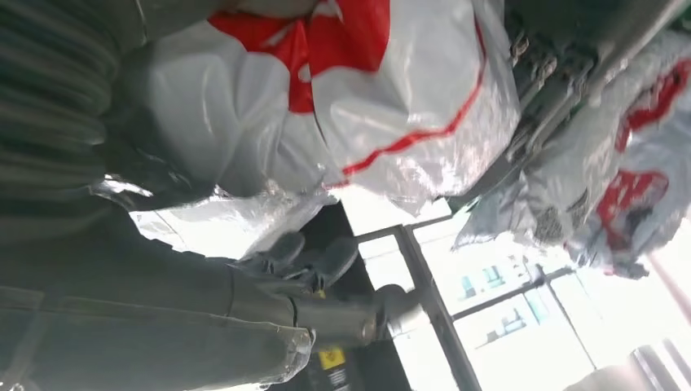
(1) What distance is the surface at (644, 268) from the camera at in inches? No need to be exact.
Solution: 20
(2) What's the range from the camera to the surface at (380, 369) in inches? No need to be exact.
Solution: 14
(3) Estimate the distance from the camera to the surface at (502, 208). In inches, please. No need to be exact.
Solution: 14
(4) Could you tell me how far apart the surface at (502, 208) and the surface at (380, 369) really are in inches? No need to be exact.
Solution: 8
